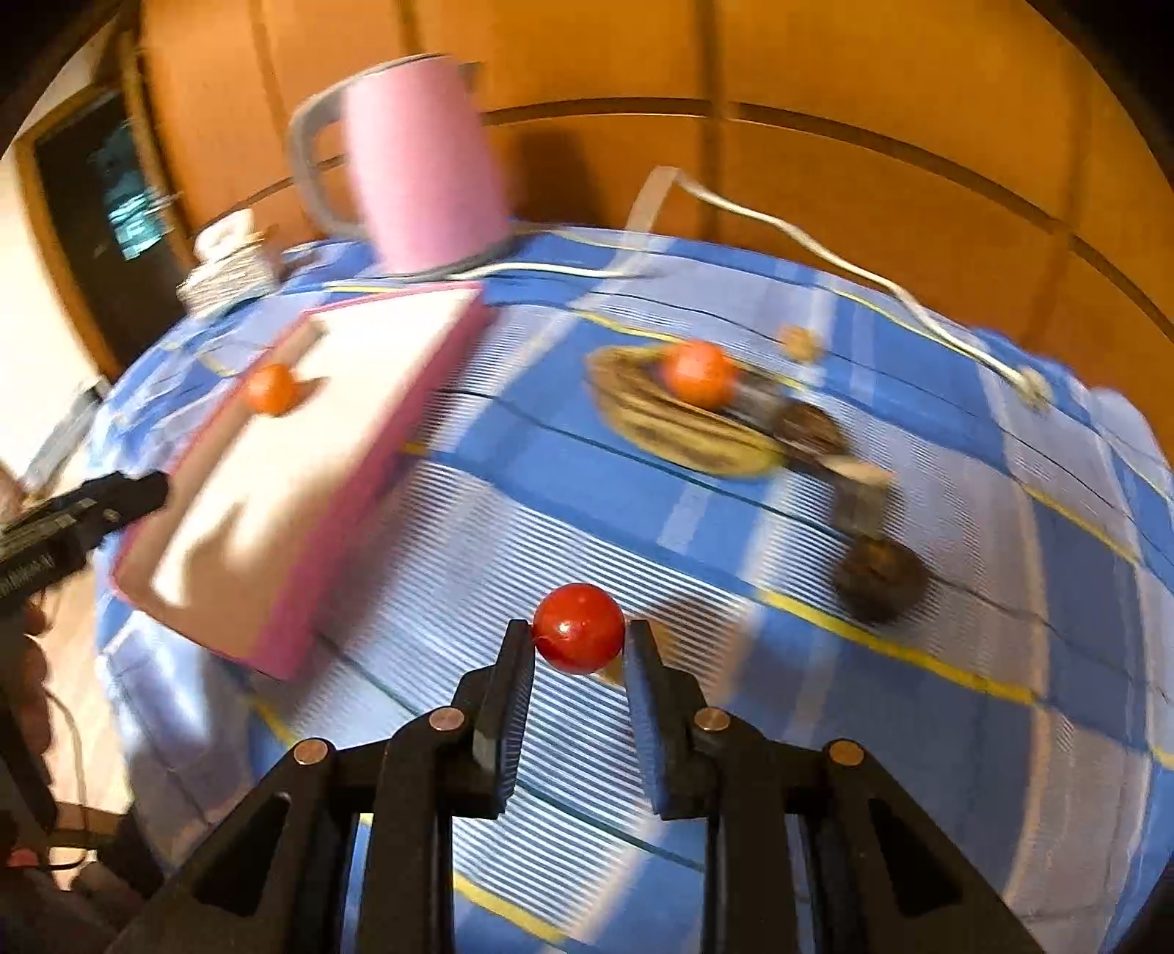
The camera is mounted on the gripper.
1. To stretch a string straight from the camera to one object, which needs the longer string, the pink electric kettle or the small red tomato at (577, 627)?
The pink electric kettle
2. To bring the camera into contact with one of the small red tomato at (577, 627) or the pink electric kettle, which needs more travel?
The pink electric kettle
